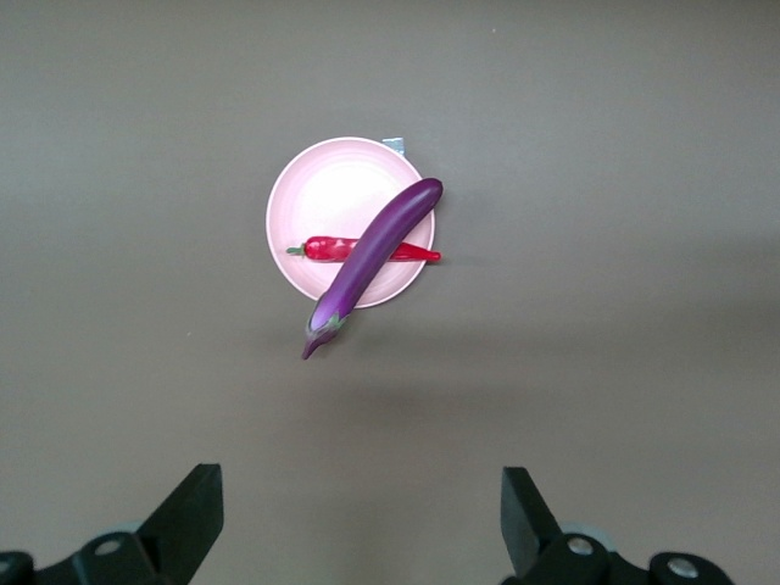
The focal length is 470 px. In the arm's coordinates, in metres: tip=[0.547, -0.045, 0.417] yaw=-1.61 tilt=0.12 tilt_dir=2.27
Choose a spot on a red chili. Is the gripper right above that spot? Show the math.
Red chili: at (323, 249)
Spot straight below the gripper: (416, 290)
Offset right in the picture: about -0.104 m
Offset up in the picture: about 0.054 m
Picture right, in the arm's axes = (cos(yaw), sin(yaw)) = (cos(-1.61), sin(-1.61)) = (-0.039, -0.999)
Picture up, in the arm's axes = (-sin(yaw), cos(yaw)) = (0.999, -0.039)
Move = offset right * picture right + offset up * picture up = -0.104 * (-0.039, -0.999) + 0.054 * (0.999, -0.039) = (0.058, 0.102) m
Target = tip + move = (0.547, -0.045) + (0.058, 0.102) = (0.605, 0.057) m
Length of the move = sqrt(0.058^2 + 0.102^2) = 0.117 m
Lined up (within 0.02 m)? 0.117 >= 0.02, so no
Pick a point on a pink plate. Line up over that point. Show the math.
Pink plate: at (334, 188)
Spot straight below the gripper: (416, 290)
Offset right in the picture: about -0.094 m
Offset up in the picture: about 0.124 m
Picture right, in the arm's axes = (cos(yaw), sin(yaw)) = (cos(-1.61), sin(-1.61)) = (-0.039, -0.999)
Picture up, in the arm's axes = (-sin(yaw), cos(yaw)) = (0.999, -0.039)
Move = offset right * picture right + offset up * picture up = -0.094 * (-0.039, -0.999) + 0.124 * (0.999, -0.039) = (0.128, 0.089) m
Target = tip + move = (0.547, -0.045) + (0.128, 0.089) = (0.675, 0.044) m
Length of the move = sqrt(0.128^2 + 0.089^2) = 0.156 m
Already lined up (within 0.02 m)? 0.156 >= 0.02, so no
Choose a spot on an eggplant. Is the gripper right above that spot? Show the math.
Eggplant: at (416, 201)
Spot straight below the gripper: (416, 290)
Offset right in the picture: about 0.005 m
Offset up in the picture: about 0.105 m
Picture right, in the arm's axes = (cos(yaw), sin(yaw)) = (cos(-1.61), sin(-1.61)) = (-0.039, -0.999)
Picture up, in the arm's axes = (-sin(yaw), cos(yaw)) = (0.999, -0.039)
Move = offset right * picture right + offset up * picture up = 0.005 * (-0.039, -0.999) + 0.105 * (0.999, -0.039) = (0.105, -0.009) m
Target = tip + move = (0.547, -0.045) + (0.105, -0.009) = (0.652, -0.054) m
Length of the move = sqrt(0.105^2 + (-0.009)^2) = 0.105 m
Lined up (within 0.02 m)? 0.105 >= 0.02, so no
